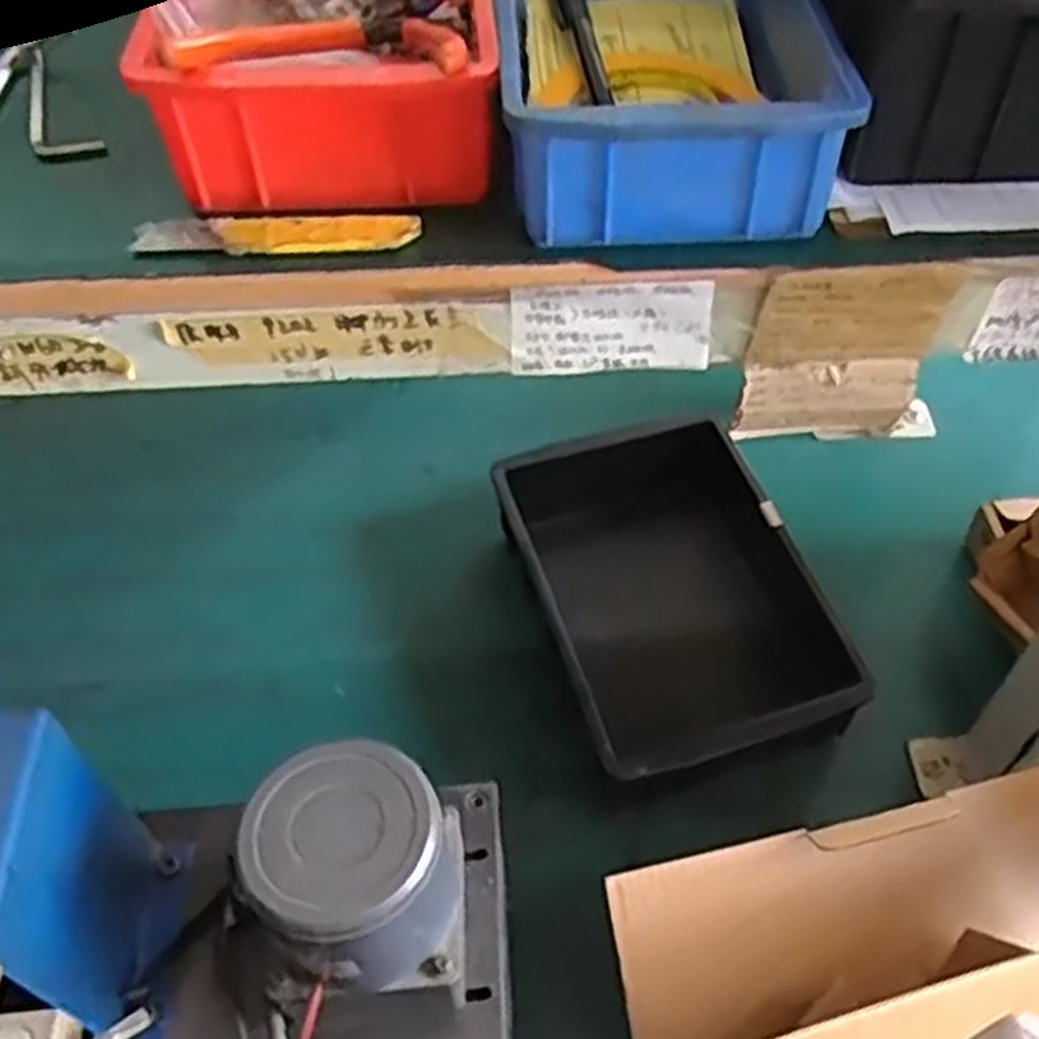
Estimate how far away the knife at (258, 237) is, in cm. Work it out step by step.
Edge pixels: (133, 235), (422, 235)
Physical size parallel to the image plane ~ 11.2 cm
Size in the image = 422 - 133 = 289 px
Focal length ~ 1020 px
Depth = focal length * physical size / size in the image = 1020 * 11.2 / 289 = 39.5 cm
